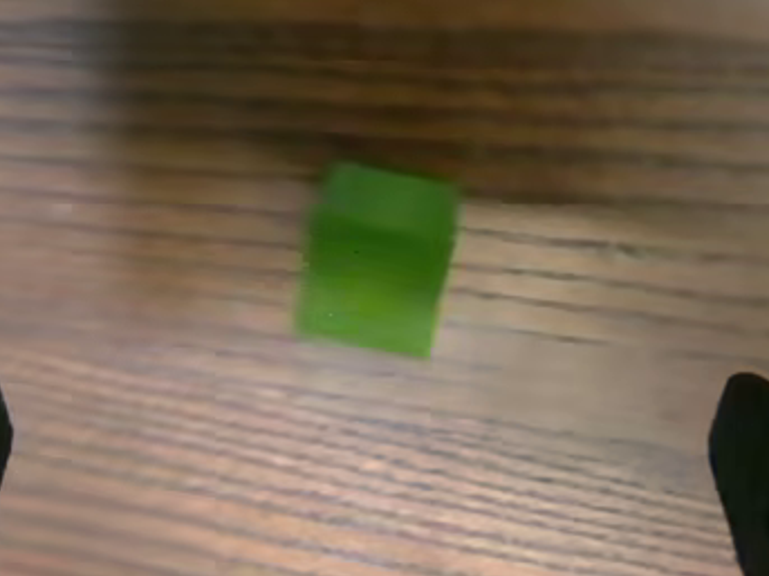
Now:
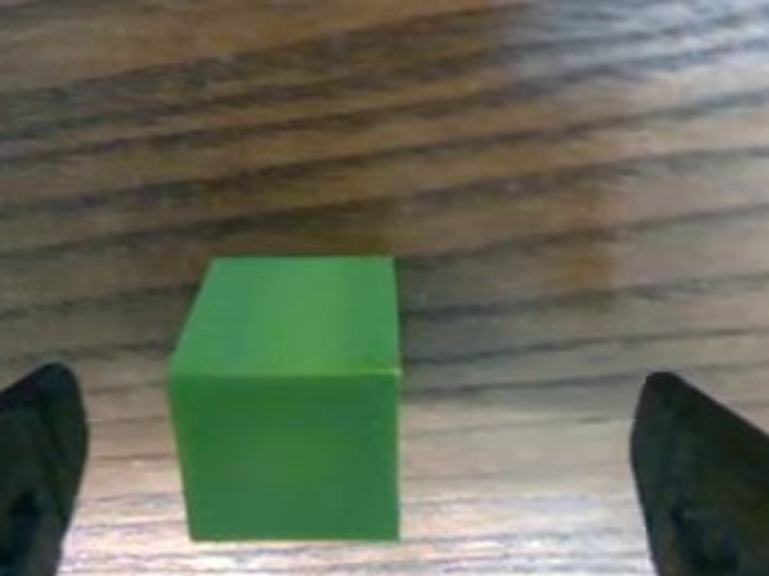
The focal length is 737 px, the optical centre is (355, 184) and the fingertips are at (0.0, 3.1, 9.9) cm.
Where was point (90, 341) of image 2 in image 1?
[234, 200]
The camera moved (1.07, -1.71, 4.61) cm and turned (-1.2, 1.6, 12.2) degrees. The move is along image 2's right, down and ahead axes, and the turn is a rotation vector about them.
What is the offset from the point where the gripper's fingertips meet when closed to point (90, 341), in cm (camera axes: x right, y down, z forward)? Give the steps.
Match in image 1: (234, 200)
Lens distortion: small
Corrected for the turn = (234, 200) rotated by (1.2, -1.6, -12.2) degrees = (218, 212)
Shift in y = 212 − 341 = -129 px
Pixels from centre = 212 − 184 = 28 px
Depth = (focal length × move down − pixels from centre × move ahead) ÷ shift = (737 × (-1.71) − 28 × 4.61) ÷ (-129) = (-1260.27 − 129.08) ÷ (-129) = -1389.35 ÷ (-129) = 10.8 cm
Right of the camera = (x − centre x) × depth ÷ focal length = (90 − 355) × 10.8 ÷ 737 = -3.9 cm
Down from the camera = (y − centre y) × depth ÷ focal length = (341 − 184) × 10.8 ÷ 737 = 2.3 cm
From the fingertips = (right, down, depth) − fingertips = (-3.9, 2.3, 10.8) − (0.0, 3.1, 9.9) = (-3.9, -0.8, 0.9) cm
Between the fingers? maybe
